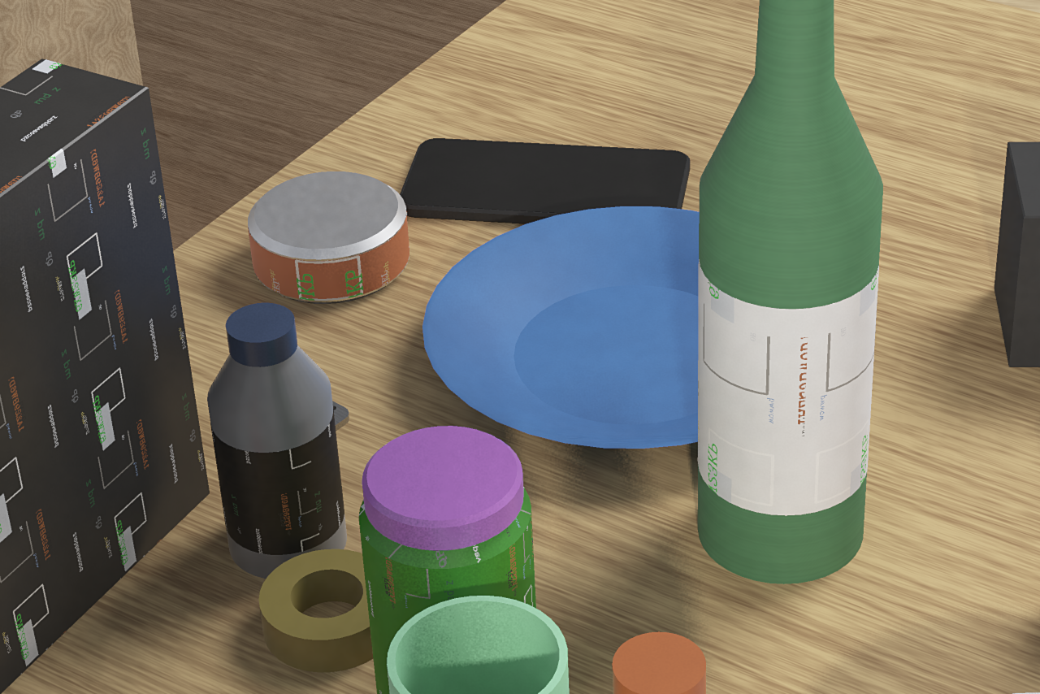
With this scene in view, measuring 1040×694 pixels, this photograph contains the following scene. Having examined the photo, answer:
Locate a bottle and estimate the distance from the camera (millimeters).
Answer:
(275,444), 1033 millimeters

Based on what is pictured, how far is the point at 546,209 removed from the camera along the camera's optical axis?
1.308 metres

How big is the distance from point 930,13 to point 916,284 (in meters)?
0.304

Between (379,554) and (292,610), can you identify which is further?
(292,610)

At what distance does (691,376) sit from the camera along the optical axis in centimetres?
118.4

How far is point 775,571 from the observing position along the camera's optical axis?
1.058 m

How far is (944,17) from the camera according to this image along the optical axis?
4.874 ft

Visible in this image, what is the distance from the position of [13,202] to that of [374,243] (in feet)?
1.068

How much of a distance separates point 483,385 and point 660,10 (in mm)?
426

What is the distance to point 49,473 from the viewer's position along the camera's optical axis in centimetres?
101.2

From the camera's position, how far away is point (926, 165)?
134.4 cm

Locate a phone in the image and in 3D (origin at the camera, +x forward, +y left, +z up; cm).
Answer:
[537, 180], at (133.3, -1.0, 9.4)

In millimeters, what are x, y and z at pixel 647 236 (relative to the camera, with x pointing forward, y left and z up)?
(1266, -68, 59)

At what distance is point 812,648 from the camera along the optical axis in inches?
40.44

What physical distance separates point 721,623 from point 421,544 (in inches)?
7.73

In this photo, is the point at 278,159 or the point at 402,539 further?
the point at 278,159

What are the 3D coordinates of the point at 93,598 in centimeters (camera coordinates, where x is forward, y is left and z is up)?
(106.6, 19.2, -11.3)

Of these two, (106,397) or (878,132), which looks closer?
(106,397)

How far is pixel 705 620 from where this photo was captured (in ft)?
3.428
